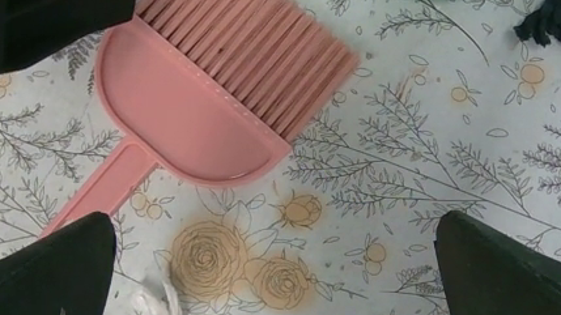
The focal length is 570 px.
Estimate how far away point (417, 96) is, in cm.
31.0
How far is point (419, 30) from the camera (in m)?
0.315
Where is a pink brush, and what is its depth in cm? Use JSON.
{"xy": [220, 71], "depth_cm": 31.0}
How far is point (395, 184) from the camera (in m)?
0.303
